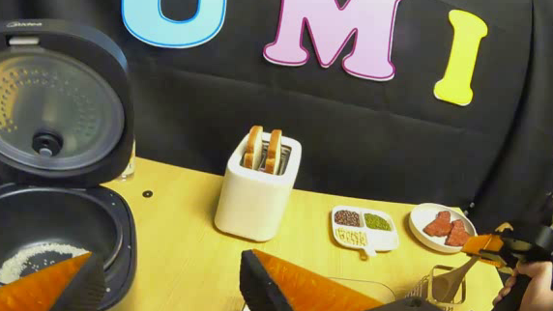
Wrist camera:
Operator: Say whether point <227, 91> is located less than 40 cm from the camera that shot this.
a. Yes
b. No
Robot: b
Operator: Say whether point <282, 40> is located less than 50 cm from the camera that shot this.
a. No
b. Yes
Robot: a
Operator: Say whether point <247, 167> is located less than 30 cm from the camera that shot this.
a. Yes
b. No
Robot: b
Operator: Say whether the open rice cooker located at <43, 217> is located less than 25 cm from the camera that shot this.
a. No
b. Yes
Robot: a
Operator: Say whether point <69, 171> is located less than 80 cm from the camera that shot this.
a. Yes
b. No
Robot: a
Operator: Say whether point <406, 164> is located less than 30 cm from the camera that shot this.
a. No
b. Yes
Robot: a
